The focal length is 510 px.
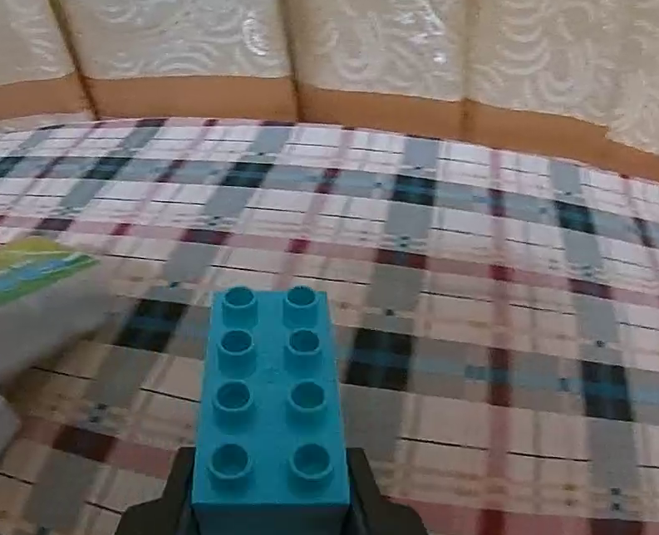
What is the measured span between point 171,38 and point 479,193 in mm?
196

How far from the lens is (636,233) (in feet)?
0.765

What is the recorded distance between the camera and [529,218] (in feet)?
0.774

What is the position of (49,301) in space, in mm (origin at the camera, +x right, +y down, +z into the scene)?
(-90, 9, 147)

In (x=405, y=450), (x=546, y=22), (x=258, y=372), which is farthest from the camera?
(x=546, y=22)

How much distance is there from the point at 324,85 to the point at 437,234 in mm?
122

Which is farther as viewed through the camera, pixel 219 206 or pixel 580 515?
pixel 219 206

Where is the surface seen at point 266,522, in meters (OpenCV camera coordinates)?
(-0.012, 0.052, 0.094)

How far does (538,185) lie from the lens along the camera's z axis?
260 mm

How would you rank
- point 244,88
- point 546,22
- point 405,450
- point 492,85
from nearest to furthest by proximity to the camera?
point 405,450 < point 546,22 < point 492,85 < point 244,88

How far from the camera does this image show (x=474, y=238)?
0.222 m

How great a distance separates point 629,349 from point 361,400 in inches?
4.37

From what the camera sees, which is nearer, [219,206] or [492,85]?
[219,206]

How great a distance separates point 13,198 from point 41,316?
151 millimetres

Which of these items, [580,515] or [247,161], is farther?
[247,161]

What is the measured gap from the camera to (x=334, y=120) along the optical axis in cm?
29.8

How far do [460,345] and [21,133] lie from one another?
330mm

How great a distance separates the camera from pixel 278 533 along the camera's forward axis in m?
0.098

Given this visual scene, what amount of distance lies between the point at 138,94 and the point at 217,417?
0.272 meters

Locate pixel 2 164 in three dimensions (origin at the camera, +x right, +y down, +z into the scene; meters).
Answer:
(-0.212, -0.076, 0.284)

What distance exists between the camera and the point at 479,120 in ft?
0.914

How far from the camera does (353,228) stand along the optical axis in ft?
0.737

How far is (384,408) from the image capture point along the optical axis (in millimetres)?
155
